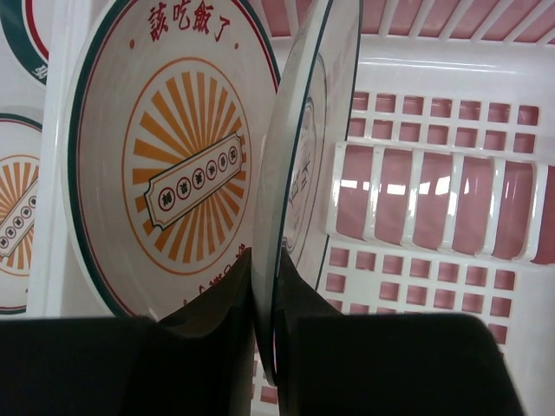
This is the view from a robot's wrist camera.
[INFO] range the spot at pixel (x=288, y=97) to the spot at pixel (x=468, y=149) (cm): 20.4
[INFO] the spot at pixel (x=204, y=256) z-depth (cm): 19.3
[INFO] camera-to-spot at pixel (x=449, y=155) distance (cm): 24.6
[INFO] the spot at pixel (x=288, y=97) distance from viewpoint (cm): 9.2
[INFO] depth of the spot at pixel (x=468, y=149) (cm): 24.6
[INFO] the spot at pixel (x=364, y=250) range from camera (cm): 25.6
